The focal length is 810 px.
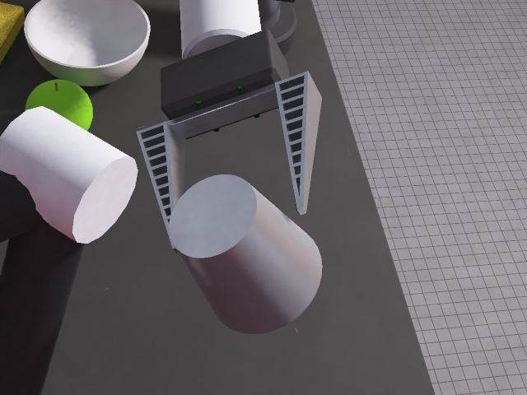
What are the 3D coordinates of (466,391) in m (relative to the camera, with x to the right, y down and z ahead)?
(0.413, 0.395, 1.654)

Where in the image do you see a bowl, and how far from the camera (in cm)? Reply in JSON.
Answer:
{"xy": [87, 39], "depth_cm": 95.0}

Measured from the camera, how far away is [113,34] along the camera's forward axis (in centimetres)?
94.9

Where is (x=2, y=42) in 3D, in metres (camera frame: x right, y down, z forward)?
(-0.290, -0.172, 0.901)

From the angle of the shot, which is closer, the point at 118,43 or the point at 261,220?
the point at 261,220

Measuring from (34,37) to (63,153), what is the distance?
0.50 metres

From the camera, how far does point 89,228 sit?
466 mm

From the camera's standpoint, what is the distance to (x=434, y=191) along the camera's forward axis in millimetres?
1985

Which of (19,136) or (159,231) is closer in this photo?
(19,136)

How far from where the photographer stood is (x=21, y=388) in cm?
52.9

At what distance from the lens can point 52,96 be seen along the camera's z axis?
31.90 inches

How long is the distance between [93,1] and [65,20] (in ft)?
0.13

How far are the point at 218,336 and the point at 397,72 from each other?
1.63 metres

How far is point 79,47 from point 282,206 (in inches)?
12.44

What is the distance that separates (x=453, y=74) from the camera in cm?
226.6

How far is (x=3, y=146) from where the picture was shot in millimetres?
454

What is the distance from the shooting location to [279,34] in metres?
0.95

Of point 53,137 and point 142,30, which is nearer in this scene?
point 53,137
